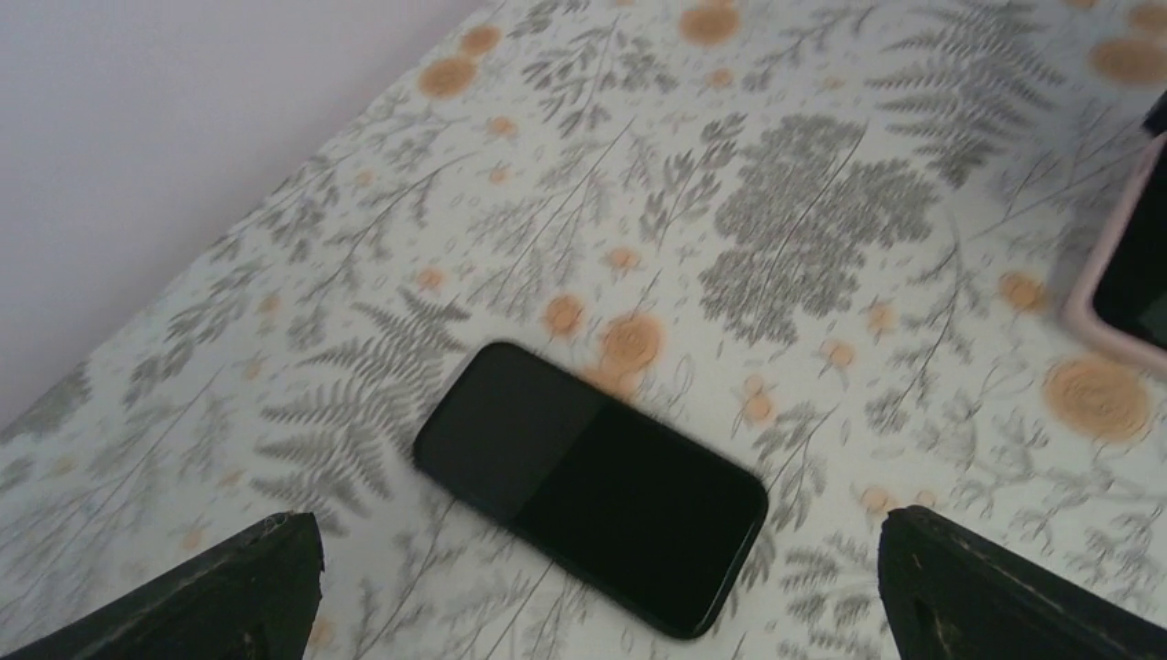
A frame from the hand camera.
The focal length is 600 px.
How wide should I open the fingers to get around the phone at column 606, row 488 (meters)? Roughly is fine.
0.07 m.
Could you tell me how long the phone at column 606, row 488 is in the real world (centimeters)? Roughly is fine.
15 cm.
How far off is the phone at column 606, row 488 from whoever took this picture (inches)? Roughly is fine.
10 in.
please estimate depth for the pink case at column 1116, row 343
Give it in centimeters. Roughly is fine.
26 cm.
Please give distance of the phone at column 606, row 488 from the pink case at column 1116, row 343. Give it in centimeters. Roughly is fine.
24 cm.
